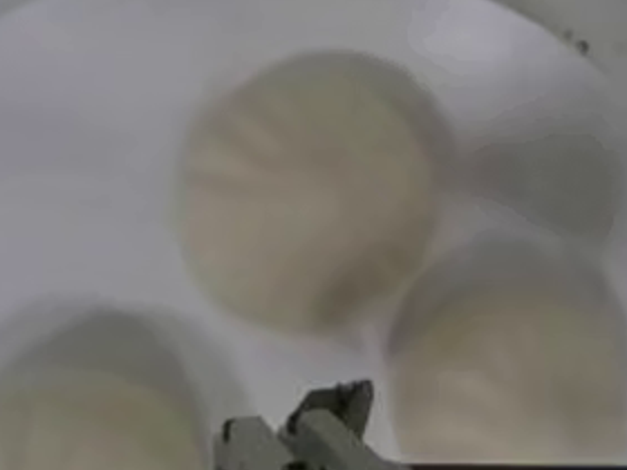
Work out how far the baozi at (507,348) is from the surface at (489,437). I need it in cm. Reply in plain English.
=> About 3.1 cm, straight-line.
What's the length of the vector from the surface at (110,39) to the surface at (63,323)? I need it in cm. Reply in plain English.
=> Close to 8.5 cm.
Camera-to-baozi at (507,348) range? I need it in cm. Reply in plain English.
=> Somewhere near 24.8 cm.
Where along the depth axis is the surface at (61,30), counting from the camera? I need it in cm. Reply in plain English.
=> Roughly 23.1 cm.
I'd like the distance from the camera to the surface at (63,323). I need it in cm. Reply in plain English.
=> Close to 24.0 cm.
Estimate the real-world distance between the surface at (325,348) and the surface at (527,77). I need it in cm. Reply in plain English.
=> Around 11.3 cm.
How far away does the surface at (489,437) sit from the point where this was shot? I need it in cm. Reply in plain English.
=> Depth: 24.6 cm.
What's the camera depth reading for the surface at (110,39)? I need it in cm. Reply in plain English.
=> Approximately 23.3 cm.
